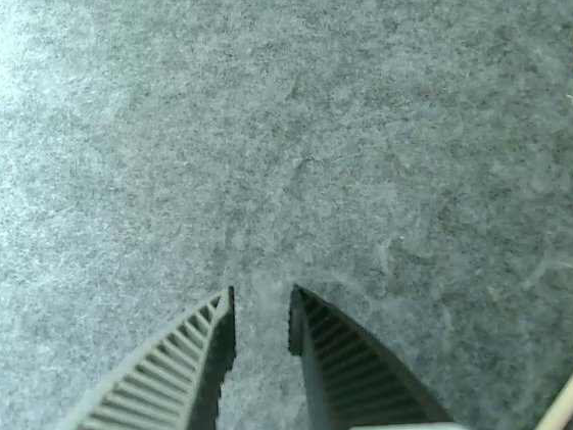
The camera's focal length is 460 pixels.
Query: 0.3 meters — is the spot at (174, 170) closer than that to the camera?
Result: Yep.
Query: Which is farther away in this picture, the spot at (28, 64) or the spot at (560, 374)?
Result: spot at (28, 64)
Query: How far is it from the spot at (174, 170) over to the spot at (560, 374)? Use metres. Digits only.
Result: 0.159
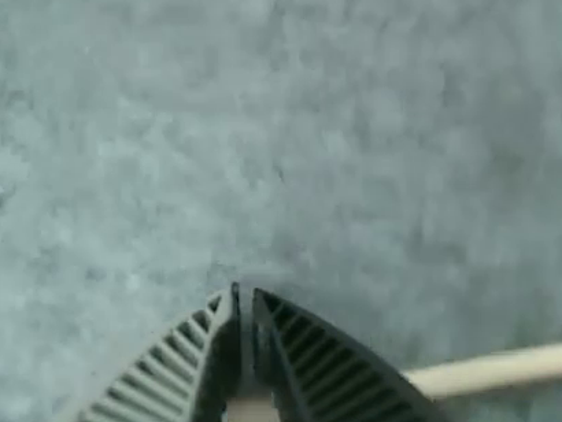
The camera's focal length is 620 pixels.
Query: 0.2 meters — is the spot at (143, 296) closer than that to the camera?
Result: Yep.
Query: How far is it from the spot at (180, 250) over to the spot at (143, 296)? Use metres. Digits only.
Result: 0.013
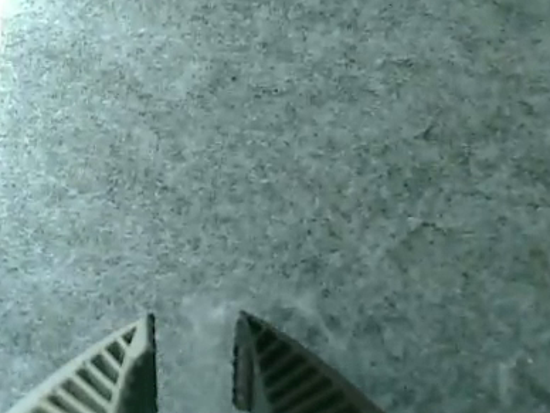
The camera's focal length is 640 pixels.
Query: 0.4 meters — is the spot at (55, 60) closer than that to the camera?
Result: Yep.
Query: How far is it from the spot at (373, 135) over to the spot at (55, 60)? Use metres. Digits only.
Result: 0.107
